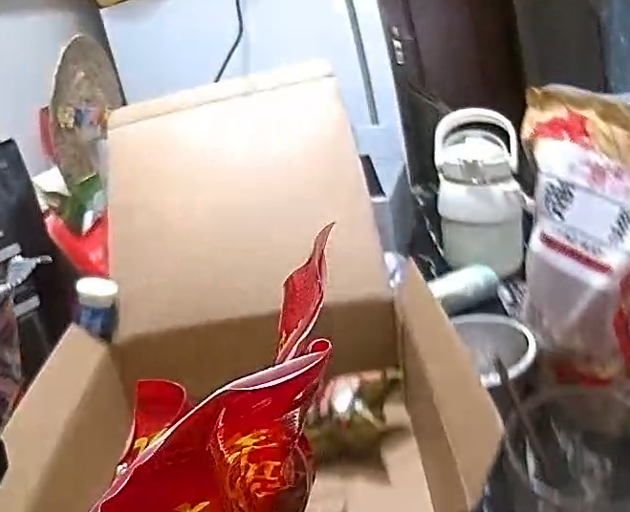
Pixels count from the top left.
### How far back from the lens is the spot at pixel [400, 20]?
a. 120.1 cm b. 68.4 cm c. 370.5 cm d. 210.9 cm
c

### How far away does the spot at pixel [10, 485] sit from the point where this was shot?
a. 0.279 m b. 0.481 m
a

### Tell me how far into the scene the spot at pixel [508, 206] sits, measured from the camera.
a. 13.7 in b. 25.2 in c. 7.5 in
b

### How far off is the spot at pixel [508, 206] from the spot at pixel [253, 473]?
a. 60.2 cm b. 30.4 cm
a

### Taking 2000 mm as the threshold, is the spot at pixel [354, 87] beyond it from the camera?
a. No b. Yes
a

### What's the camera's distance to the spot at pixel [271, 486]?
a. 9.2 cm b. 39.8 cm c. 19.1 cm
a

